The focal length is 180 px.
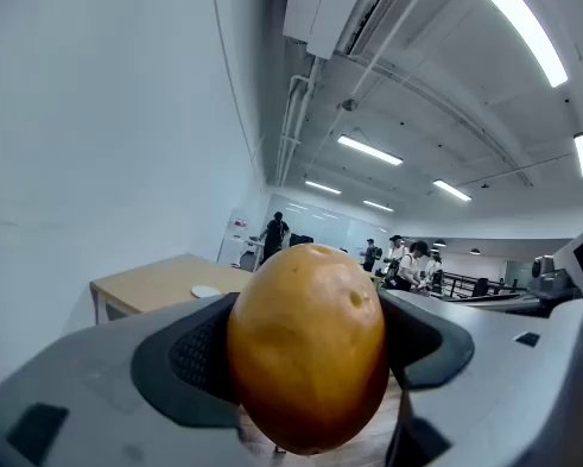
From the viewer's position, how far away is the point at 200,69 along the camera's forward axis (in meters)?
0.655

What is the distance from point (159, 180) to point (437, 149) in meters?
4.203

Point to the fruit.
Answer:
(308, 345)

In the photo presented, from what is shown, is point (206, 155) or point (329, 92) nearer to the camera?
point (206, 155)

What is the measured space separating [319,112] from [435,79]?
83.79 inches

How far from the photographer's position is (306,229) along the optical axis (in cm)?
555.2

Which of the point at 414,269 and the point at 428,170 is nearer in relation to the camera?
the point at 414,269

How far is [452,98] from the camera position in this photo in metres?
1.286

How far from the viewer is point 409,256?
2295mm

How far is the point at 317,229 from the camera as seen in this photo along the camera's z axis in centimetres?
554.3

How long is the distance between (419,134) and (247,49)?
10.347 feet

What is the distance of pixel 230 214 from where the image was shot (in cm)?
253.2

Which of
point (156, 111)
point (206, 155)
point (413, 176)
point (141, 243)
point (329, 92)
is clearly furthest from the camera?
point (413, 176)

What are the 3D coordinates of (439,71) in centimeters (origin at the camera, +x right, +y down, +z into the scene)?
(158.9, -169.5, 107.0)

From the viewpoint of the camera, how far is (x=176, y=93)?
1.999 feet

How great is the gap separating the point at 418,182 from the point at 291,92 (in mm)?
4487

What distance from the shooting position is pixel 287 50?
1462mm

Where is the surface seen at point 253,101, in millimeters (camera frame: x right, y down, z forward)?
(-443, -1416, 1624)
